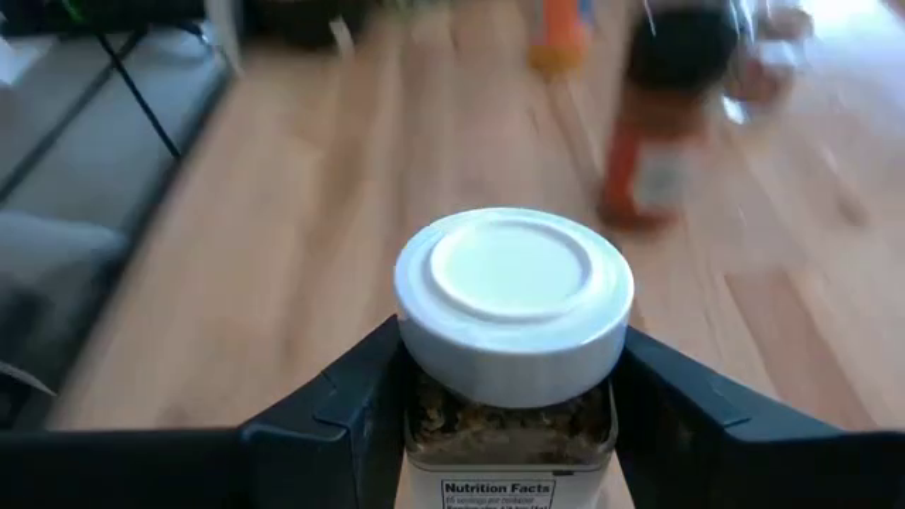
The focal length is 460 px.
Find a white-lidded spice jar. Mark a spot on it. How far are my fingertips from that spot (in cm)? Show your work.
Where the fingertips would meet: pixel (504, 335), depth ≈ 10.9 cm
White-lidded spice jar: pixel (514, 282), depth ≈ 7.8 cm
Ahead = object depth - fingertip depth = 7.8 - 10.9 = -3.1 cm
Right of the fingertips ≈ -0.1 cm
Down from the fingertips ≈ -1.4 cm
Total distance = √(ahead² + right² + down²) = √((-3.1)² + (-0.1)² + (-1.4)²) = 3.4 cm
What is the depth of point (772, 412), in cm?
6.2
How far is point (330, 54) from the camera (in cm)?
41.1
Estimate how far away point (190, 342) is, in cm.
23.0
